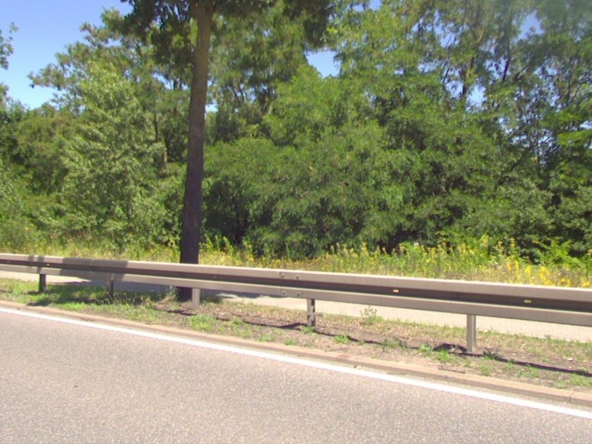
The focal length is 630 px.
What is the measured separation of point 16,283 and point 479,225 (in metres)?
12.8

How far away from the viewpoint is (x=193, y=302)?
343 inches

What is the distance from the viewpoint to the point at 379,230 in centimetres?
1826

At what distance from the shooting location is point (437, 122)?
1965cm

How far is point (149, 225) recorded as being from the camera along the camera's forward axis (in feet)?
76.4

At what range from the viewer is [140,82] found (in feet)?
91.9

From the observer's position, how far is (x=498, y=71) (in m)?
20.9

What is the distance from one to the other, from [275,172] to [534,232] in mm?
7548

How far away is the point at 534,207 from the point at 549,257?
98.1 inches

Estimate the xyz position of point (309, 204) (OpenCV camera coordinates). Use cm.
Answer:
(36, -48, 1780)

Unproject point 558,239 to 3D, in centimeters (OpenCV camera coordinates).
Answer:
(722, 46, 1764)

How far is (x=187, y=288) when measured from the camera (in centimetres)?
831

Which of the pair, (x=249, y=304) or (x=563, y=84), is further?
(x=563, y=84)

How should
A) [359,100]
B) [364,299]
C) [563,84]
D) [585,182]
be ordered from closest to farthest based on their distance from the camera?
[364,299], [585,182], [359,100], [563,84]

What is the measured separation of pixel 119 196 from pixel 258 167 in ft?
25.0

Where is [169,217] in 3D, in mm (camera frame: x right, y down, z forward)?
(-4828, -162, 23796)

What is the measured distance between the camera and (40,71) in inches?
1083

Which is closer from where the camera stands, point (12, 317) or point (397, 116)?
point (12, 317)

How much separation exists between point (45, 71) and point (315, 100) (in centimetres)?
1426

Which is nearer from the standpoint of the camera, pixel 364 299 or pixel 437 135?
pixel 364 299

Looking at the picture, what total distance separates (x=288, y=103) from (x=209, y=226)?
819 centimetres

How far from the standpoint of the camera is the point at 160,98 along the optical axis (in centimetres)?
2836

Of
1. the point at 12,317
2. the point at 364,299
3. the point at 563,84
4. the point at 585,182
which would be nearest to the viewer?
the point at 364,299
